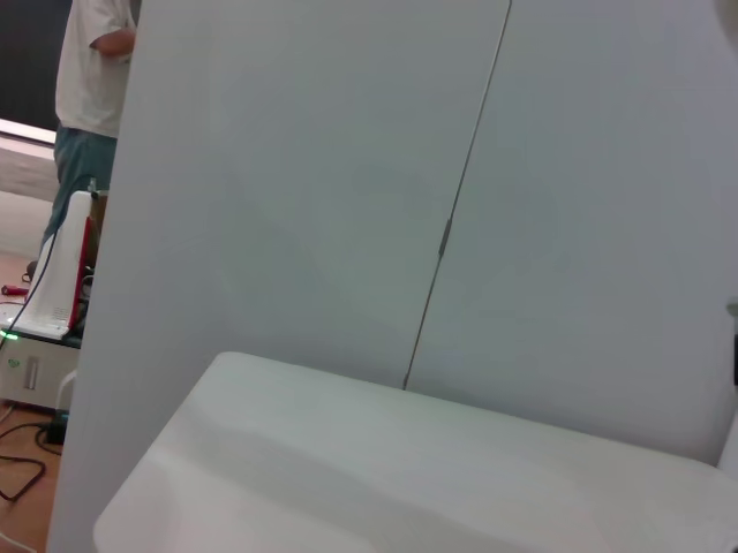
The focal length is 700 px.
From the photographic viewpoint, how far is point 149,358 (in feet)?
2.721

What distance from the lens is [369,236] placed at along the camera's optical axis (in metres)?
0.777

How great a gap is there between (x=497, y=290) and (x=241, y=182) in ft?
1.016

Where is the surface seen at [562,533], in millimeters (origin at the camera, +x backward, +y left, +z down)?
(-555, -145, 201)

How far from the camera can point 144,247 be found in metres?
0.799

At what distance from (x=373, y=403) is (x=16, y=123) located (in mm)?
3703

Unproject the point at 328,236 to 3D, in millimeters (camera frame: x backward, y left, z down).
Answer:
(-780, 55, -48)

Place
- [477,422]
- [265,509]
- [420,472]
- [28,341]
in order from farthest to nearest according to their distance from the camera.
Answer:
[28,341], [477,422], [420,472], [265,509]

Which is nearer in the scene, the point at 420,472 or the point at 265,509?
the point at 265,509

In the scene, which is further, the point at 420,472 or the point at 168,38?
the point at 168,38

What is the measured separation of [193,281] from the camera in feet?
2.636

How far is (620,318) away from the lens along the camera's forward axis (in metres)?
0.783

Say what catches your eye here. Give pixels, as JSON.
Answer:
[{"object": "person", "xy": [92, 68]}]

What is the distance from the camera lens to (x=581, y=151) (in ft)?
2.445

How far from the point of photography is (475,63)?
73.1cm

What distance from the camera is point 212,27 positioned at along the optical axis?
742 mm

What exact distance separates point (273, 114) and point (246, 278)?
7.31 inches

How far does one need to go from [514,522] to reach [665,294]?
0.351 m
